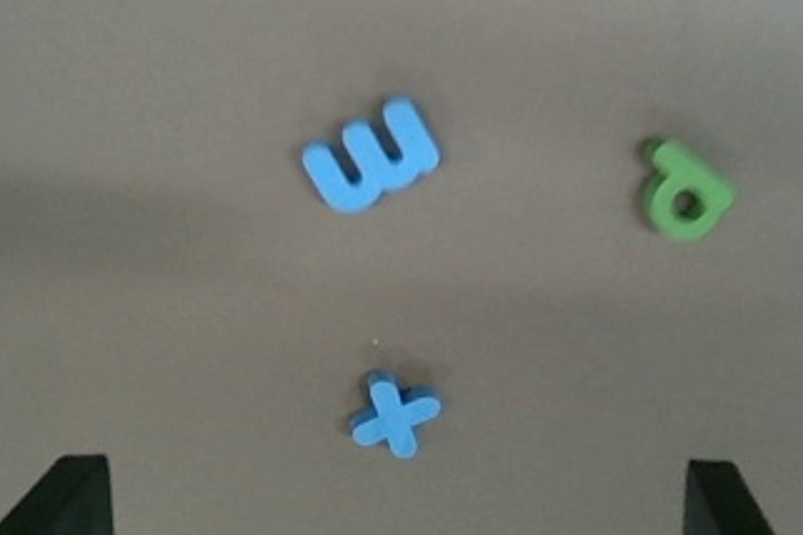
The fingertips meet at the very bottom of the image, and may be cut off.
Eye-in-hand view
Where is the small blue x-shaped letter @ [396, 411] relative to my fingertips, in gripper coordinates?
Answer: 1.0 cm to the left; 3.5 cm down; 14.3 cm forward
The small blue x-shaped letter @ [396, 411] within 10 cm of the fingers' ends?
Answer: nope
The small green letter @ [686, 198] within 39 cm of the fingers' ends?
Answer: yep
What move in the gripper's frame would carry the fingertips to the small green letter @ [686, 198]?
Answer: 8.4 cm to the right; 3.3 cm up; 15.2 cm forward
